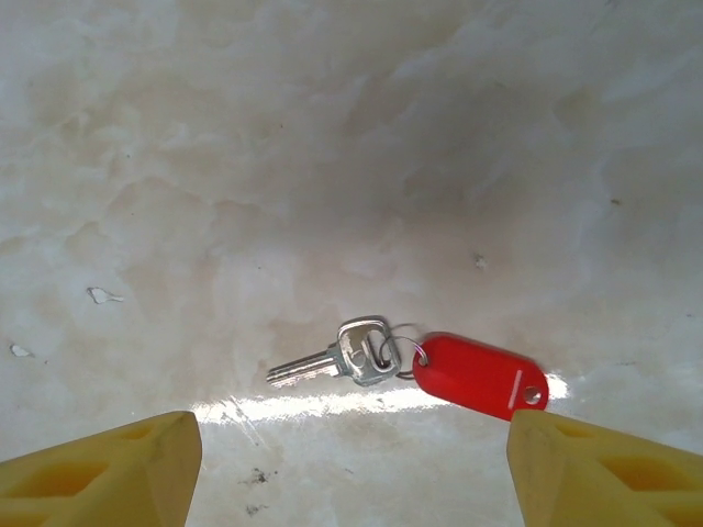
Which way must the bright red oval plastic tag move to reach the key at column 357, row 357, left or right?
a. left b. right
a

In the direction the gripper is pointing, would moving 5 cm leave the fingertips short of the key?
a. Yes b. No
a

